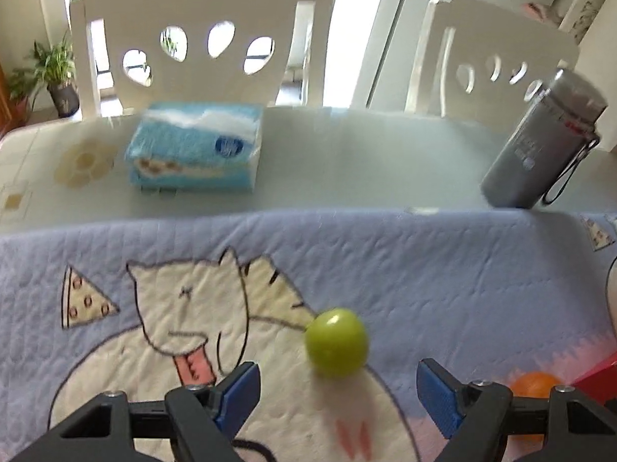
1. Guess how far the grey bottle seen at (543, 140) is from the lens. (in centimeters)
About 34.4 cm
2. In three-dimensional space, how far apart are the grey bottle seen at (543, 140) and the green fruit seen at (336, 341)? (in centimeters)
About 30.4 cm
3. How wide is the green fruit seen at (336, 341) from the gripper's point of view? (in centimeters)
About 4.4 cm
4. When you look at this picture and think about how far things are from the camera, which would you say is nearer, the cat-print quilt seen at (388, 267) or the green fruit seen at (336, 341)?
The green fruit
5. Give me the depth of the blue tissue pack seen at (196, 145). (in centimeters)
About 32.9 cm
